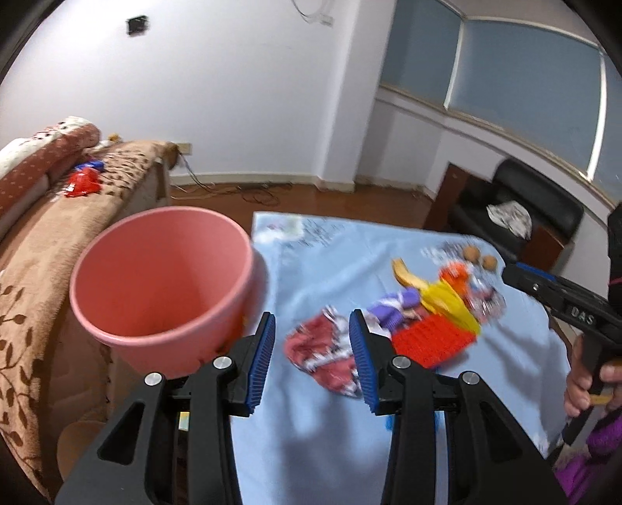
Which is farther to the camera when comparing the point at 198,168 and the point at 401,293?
the point at 198,168

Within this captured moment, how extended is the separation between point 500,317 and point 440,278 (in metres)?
0.132

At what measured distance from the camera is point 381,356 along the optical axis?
8.1 cm

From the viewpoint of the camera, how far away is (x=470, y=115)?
154.3cm

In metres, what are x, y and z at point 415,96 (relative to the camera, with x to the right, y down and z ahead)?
(0.928, -1.425, 1.637)

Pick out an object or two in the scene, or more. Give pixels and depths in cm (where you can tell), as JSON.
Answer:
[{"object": "pink bin", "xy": [167, 288], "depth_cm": 33.7}, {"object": "red wrapper", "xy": [82, 185]}, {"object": "light-blue cloth", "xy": [331, 447], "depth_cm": 13.9}, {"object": "crumpled red-and-white wrapper", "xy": [327, 357], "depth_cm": 17.9}, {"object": "black armchair", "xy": [525, 210]}, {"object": "yellow wrapper", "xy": [447, 303], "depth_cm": 23.0}]

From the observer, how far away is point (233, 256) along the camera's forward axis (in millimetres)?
286

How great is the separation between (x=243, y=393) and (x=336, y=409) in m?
0.140

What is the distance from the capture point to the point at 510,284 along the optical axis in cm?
15.5

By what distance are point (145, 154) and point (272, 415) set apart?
784mm

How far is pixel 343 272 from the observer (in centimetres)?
31.2

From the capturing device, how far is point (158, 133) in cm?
123.5

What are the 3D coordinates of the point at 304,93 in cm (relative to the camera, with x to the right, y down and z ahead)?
(-4.8, -114.4, 139.1)

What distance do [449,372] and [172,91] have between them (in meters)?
1.837

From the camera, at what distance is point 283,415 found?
0.507ft

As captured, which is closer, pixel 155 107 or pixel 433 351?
pixel 433 351

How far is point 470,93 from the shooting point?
4.845 ft

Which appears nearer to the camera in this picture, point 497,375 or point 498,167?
point 497,375
